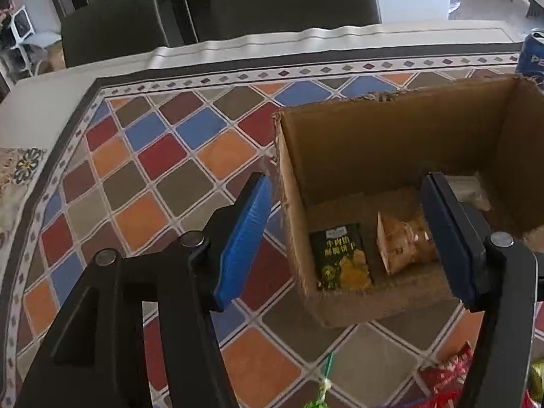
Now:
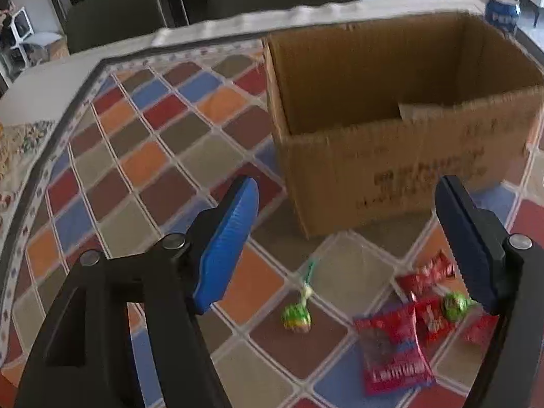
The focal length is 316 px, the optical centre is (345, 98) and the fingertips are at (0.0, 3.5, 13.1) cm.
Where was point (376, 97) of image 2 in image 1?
[403, 168]
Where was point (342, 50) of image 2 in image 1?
[366, 121]
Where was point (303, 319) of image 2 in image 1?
out of view
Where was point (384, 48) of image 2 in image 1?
[415, 119]
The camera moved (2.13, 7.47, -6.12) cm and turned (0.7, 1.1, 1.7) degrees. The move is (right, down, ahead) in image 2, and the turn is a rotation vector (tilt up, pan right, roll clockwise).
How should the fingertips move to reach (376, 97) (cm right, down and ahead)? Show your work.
In image 1: (403, 168)
Lens distortion: small
With the camera's turn undone = (403, 168) rotated by (-0.7, -1.1, -1.7) degrees = (399, 170)
Shift in y = 170 - 97 = 73 px
Pixels from centre = 170 - 98 = 72 px
Depth = (focal length * move down - pixels from centre * move ahead) / shift = (316 * 7.47 - 72 * (-6.12)) / 73 = (2360.52 - (-440.64)) / 73 = 2801.16 / 73 = 38.4 cm
Right of the camera = (x - centre x) * depth / focal length = (376 - 345) * 38.4 / 316 = 3.8 cm
Down from the camera = (y - centre y) * depth / focal length = (97 - 98) * 38.4 / 316 = -0.1 cm
Offset = (right, down, depth) - fingertips = (3.8, -0.1, 38.4) - (0.0, 3.5, 13.1) = (3.8, -3.6, 25.3) cm
Would the fingertips close on that exact spot? no
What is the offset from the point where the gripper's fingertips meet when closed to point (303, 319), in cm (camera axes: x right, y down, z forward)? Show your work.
In image 1: out of view, so can't triangulate
Depth by eye ≈ 21.3 cm
Right of the camera ≈ -3.5 cm
Down from the camera ≈ 18.3 cm
Offset = (right, down, depth) - fingertips = (-3.5, 18.3, 21.3) - (0.0, 3.5, 13.1) = (-3.5, 14.8, 8.2) cm
Would the fingertips close on that exact spot? no
